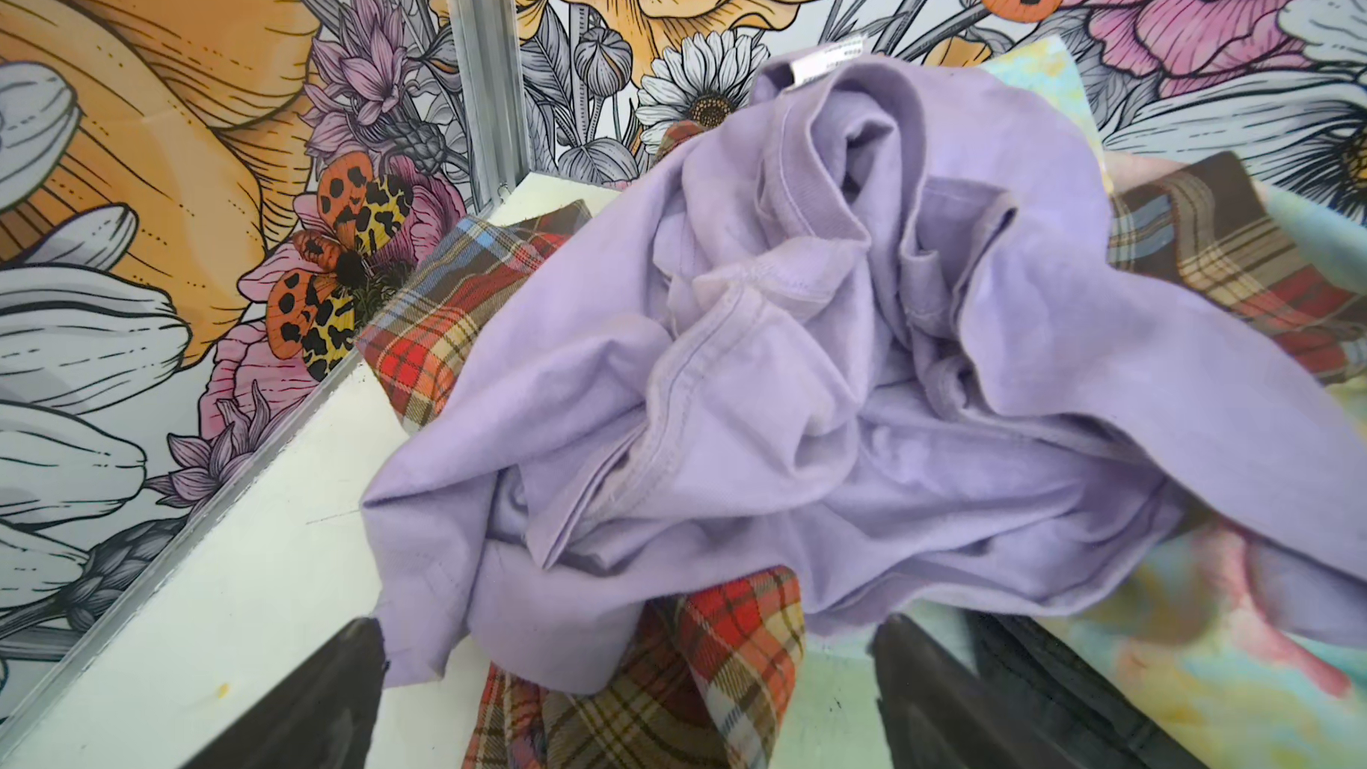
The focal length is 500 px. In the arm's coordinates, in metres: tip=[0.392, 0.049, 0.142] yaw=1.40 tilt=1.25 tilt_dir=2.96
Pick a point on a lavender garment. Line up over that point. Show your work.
Lavender garment: at (787, 395)
Where the gripper would land: (619, 737)
Error right in the picture: about 0.040 m
Error up in the picture: about 0.052 m
Picture right, in the arm's axes = (cos(yaw), sin(yaw)) = (cos(1.40), sin(1.40)) = (0.170, 0.985)
Picture up, in the arm's axes = (-sin(yaw), cos(yaw)) = (-0.985, 0.170)
Move = error right * picture right + error up * picture up = 0.040 * (0.170, 0.985) + 0.052 * (-0.985, 0.170) = (-0.044, 0.048) m
Target = tip + move = (0.392, 0.049) + (-0.044, 0.048) = (0.348, 0.097) m
Length of the move = sqrt((-0.044)^2 + 0.048^2) = 0.065 m
Lined up already (within 0.02 m)? 0.065 >= 0.02, so no
